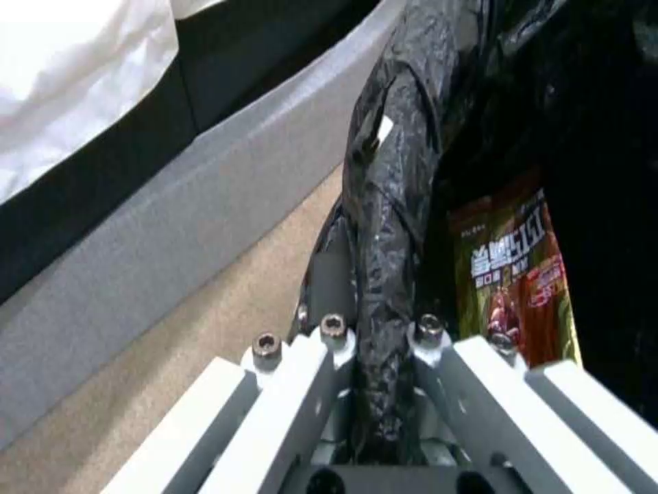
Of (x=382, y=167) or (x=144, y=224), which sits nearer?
(x=382, y=167)

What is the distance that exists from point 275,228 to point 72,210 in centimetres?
33.7

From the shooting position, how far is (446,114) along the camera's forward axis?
14.0 cm

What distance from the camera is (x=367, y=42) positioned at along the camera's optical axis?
0.67 meters

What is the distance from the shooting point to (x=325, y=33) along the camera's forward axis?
1.994ft

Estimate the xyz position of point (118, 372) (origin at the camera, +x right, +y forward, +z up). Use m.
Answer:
(-0.313, 0.493, -0.140)

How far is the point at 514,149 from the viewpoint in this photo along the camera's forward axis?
0.20 meters

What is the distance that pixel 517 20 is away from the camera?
160mm

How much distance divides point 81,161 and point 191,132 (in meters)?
0.15

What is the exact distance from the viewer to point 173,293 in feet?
1.73

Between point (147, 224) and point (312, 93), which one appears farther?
point (312, 93)

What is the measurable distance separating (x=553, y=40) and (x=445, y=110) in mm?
84

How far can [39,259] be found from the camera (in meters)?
0.35

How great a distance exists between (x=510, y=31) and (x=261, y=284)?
0.48 metres

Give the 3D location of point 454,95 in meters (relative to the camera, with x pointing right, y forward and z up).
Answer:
(0.055, 0.145, 0.050)

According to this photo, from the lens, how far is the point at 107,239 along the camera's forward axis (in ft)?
1.34

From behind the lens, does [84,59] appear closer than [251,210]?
Yes
